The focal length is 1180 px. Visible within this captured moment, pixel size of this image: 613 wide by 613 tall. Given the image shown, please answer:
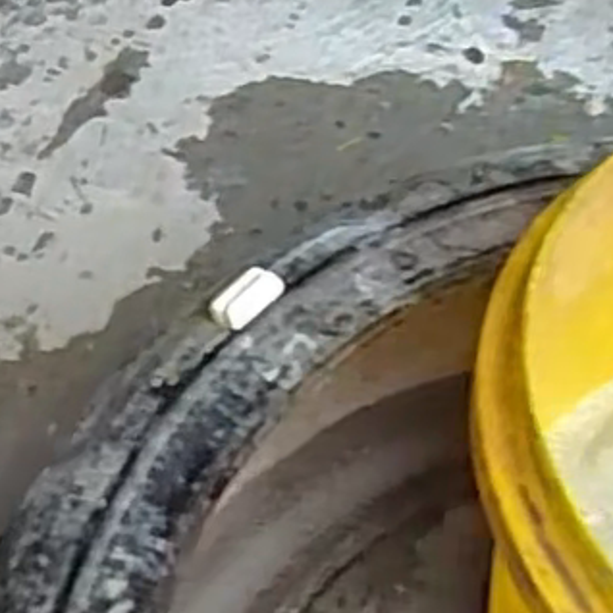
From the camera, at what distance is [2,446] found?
75.1 cm

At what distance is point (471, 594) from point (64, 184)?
1.431 ft

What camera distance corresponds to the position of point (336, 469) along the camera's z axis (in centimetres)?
69.2

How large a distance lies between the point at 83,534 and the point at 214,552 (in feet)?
0.710

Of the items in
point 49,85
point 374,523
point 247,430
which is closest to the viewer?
point 247,430

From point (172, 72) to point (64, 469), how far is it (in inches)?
22.86

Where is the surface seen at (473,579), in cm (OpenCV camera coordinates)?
(9.2, 15.0, 67.5)

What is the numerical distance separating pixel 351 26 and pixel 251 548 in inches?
20.38

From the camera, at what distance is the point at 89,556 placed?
0.435 m

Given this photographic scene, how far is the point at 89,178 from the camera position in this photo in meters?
0.901

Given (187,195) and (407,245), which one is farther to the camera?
(187,195)

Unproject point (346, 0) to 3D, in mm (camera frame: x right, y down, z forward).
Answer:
(35, -271, 1029)

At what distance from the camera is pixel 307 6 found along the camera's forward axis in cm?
102.9

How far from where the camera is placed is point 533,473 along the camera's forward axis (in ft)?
1.245

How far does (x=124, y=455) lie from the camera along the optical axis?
18.21 inches

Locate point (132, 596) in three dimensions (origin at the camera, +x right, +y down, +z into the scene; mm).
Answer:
(-63, 104, 438)

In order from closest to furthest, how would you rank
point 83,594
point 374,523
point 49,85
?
point 83,594 < point 374,523 < point 49,85

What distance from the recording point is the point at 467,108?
928 millimetres

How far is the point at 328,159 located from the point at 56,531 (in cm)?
50.7

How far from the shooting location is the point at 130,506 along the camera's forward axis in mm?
455

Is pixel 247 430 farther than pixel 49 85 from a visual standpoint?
No

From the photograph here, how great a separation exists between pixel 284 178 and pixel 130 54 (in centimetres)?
21.1

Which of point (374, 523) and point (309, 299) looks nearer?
point (309, 299)
